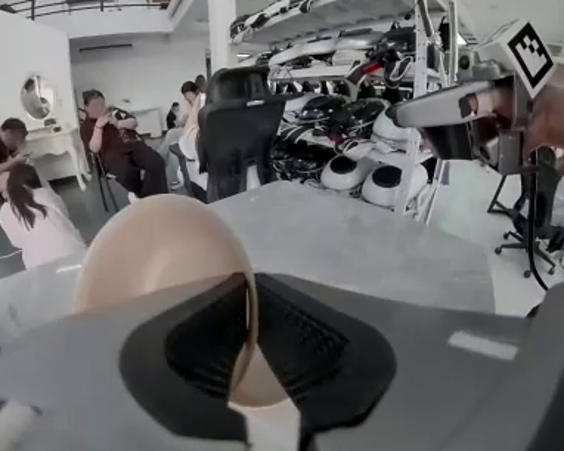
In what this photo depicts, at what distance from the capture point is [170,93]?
4327 millimetres

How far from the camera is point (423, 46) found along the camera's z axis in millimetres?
673

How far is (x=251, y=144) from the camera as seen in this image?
1149 millimetres

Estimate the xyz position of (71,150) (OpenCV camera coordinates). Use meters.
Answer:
(-2.523, -0.761, 1.880)

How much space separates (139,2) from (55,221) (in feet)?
16.95

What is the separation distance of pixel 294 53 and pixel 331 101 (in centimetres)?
44.6

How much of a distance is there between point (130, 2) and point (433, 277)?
606.0 centimetres

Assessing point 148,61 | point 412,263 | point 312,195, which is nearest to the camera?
point 412,263

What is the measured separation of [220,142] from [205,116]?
0.17 meters

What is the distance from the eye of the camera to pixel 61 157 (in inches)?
80.92

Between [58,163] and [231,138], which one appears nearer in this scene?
[231,138]

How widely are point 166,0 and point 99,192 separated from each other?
14.421ft

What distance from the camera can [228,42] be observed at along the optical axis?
179.9 cm

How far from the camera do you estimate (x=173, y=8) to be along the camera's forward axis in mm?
2424

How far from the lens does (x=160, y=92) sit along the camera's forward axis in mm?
4172

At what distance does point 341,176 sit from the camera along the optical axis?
1.45 m

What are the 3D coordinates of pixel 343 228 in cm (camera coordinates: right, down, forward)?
(14.5, 1.0, 53.8)

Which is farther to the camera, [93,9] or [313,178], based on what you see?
[93,9]

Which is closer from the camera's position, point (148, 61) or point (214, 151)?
point (214, 151)

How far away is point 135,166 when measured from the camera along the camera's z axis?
5.184ft

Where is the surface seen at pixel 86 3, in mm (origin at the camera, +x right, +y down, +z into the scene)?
(-3815, -4131, 1913)

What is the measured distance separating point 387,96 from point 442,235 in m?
1.38

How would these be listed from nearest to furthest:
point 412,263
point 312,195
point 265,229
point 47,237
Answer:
point 412,263 → point 265,229 → point 312,195 → point 47,237
